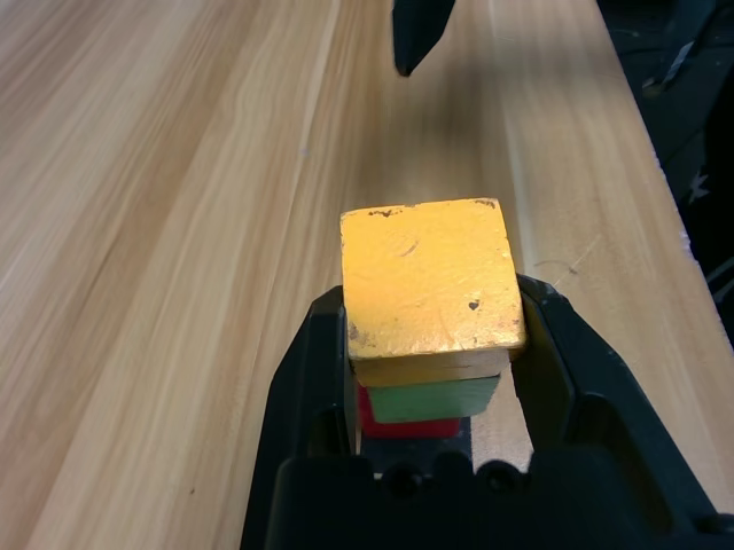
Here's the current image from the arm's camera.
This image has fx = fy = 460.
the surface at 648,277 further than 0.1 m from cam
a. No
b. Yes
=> b
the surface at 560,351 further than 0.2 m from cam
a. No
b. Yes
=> a
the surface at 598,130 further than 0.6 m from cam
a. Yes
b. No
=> b
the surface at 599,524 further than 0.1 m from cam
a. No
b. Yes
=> a
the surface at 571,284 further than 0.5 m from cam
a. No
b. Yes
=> a
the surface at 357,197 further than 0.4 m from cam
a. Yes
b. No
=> b
